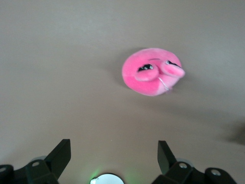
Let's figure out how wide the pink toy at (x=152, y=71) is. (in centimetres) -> 18.6 cm
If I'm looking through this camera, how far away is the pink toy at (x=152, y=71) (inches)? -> 14.4 in
